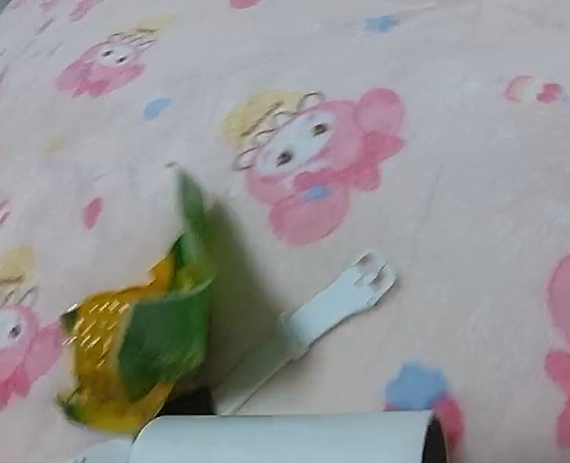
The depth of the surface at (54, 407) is 202 mm.
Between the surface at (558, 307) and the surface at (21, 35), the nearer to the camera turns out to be the surface at (558, 307).
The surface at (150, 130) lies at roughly 269 mm from the camera.
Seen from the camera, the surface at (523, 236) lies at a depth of 151 mm.
